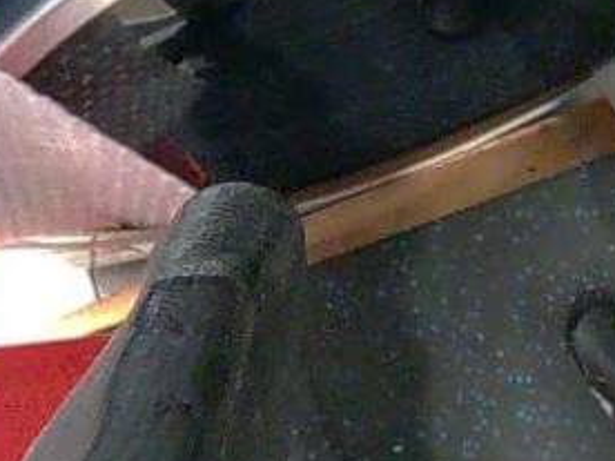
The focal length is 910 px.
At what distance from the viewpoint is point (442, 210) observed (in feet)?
2.48

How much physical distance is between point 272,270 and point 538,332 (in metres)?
0.68

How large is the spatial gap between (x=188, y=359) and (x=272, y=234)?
0.065 ft

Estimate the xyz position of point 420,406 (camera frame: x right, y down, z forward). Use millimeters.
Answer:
(90, 138, 725)

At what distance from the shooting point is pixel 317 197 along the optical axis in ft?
2.23

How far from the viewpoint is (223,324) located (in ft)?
0.24

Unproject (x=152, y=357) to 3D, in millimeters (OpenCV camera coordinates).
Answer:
(-11, 9, 69)

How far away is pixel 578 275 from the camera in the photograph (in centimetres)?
73.3

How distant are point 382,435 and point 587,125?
0.31m

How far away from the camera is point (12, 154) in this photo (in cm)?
33.7

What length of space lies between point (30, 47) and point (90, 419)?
0.25 metres

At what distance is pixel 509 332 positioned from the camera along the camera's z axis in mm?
729

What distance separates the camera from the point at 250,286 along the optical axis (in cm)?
7.6

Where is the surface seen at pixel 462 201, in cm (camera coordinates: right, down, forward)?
(13.1, -2.5, 75.4)

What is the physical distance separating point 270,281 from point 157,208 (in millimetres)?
342

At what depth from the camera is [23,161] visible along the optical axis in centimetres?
34.3

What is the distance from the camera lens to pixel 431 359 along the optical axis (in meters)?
0.73
